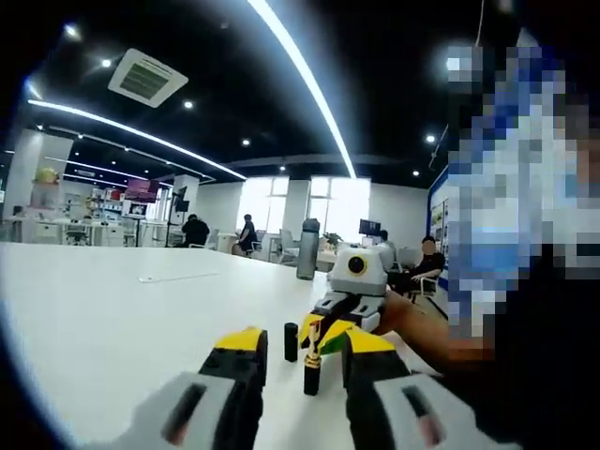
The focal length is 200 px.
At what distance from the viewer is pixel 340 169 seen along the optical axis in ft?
14.768

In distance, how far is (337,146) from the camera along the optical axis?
352.8 centimetres

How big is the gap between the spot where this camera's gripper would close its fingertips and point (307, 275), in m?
0.625

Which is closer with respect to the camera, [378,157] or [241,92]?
[241,92]

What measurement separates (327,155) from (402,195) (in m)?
1.985

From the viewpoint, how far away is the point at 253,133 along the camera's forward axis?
129.62 inches

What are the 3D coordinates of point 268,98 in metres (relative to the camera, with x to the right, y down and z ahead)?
(-0.500, -1.987, 2.300)

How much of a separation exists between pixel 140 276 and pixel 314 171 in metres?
4.817

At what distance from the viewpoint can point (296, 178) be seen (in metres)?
5.210

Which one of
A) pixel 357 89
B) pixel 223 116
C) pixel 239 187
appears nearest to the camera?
pixel 357 89

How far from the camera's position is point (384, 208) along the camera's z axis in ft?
14.097

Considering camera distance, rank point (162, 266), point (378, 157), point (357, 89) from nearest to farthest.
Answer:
1. point (162, 266)
2. point (357, 89)
3. point (378, 157)

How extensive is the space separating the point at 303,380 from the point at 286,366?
0.033m

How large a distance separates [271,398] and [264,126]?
364.4 centimetres

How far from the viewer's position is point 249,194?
5603 millimetres

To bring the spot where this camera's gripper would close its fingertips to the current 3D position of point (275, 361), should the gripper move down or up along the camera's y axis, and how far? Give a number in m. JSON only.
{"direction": "down", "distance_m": 0.106}

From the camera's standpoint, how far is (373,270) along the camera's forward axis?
248mm

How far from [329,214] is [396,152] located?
7.214 ft

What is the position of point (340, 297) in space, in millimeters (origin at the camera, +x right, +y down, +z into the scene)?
(49, 80, 251)

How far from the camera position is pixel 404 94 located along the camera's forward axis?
5.767ft

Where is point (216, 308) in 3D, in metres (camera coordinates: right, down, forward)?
(-0.173, 0.141, 0.347)

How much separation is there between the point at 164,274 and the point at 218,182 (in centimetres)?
617.3

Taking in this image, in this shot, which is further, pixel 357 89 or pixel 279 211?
pixel 279 211

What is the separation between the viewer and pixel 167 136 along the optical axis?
10.123 feet

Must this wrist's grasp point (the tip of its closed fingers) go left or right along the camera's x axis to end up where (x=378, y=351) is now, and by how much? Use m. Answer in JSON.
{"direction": "right", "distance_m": 0.038}

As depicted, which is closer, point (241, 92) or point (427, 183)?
point (241, 92)

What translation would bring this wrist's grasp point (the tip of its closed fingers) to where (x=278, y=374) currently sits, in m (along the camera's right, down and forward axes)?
(-0.026, 0.107, 0.063)
